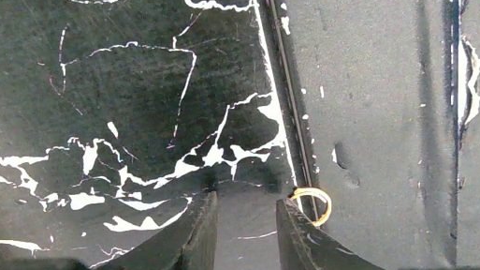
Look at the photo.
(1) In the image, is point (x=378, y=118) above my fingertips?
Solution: Yes.
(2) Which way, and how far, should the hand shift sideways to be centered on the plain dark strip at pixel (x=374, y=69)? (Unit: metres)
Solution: 0.047 metres to the right.
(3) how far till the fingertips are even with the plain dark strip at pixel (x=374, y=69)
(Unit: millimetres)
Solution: Estimated 32 millimetres.
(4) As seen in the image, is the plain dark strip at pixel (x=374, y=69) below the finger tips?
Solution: No.
